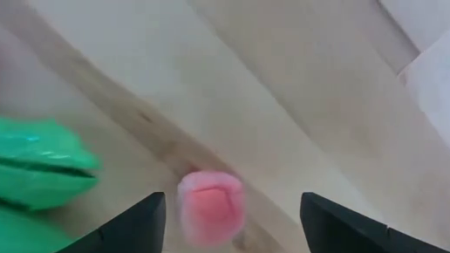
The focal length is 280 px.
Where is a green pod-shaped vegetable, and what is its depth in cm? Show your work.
Position in the image: (18, 161)
Endpoints: (11, 201), (19, 121)
Span in the image = √((19 - 11)² + (201 - 121)²) = 80 px
Real span ≈ 3.2 cm
Depth = focal length × real span / span in the image = 280 × 3.2 / 80 = 11.2 cm
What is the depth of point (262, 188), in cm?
13.8
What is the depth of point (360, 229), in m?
0.075
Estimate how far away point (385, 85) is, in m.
0.127
